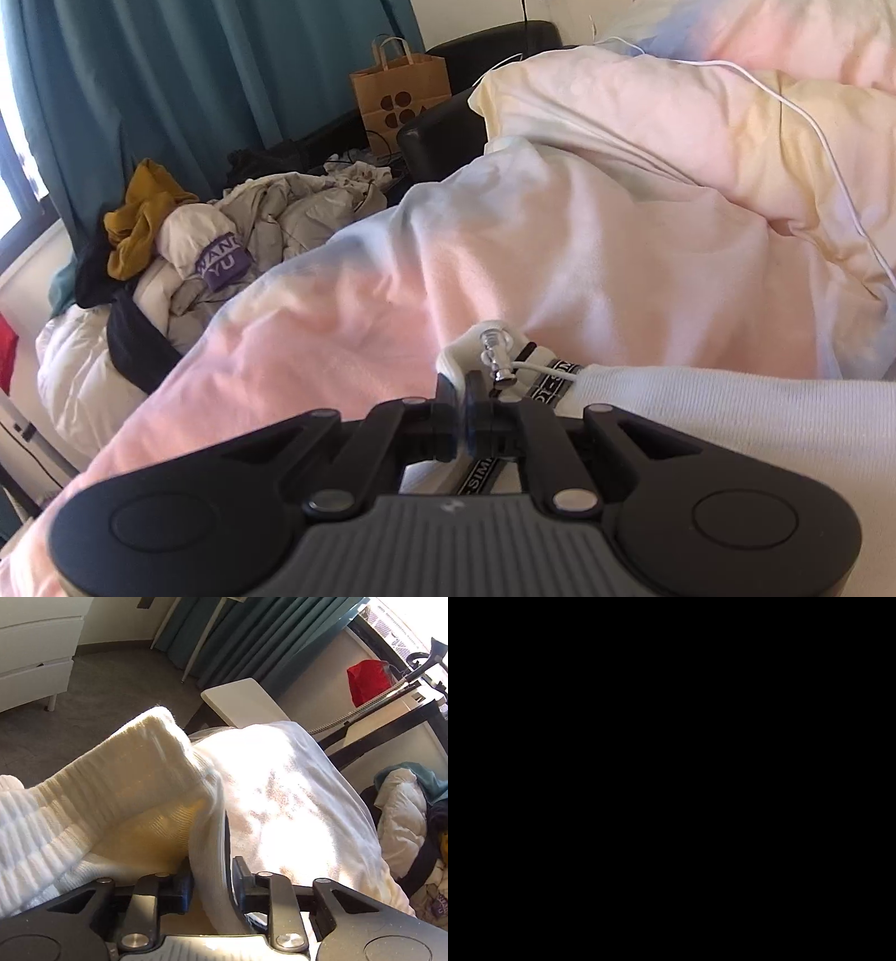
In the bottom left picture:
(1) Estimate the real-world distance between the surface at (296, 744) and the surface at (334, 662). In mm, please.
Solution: approx 1091 mm
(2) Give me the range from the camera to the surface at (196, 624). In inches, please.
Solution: The camera is 53.2 in from the surface at (196, 624).
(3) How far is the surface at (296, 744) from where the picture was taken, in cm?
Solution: About 37.7 cm.
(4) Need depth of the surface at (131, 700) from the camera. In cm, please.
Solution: Roughly 126.8 cm from the viewpoint.
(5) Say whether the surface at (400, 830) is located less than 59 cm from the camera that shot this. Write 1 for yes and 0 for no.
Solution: 0
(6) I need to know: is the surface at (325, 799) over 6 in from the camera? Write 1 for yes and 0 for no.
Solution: 1
